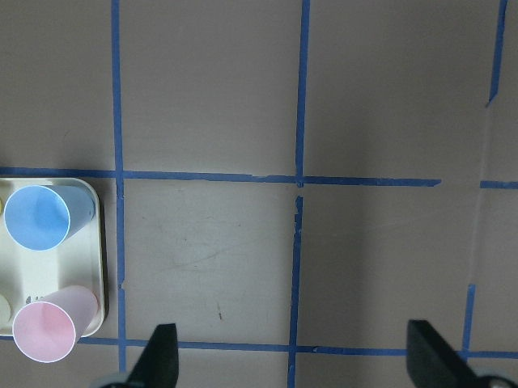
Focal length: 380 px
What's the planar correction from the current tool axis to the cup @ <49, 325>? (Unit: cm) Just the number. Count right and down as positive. (-28.2, 14.1)
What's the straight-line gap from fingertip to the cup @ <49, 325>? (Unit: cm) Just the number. 43.3
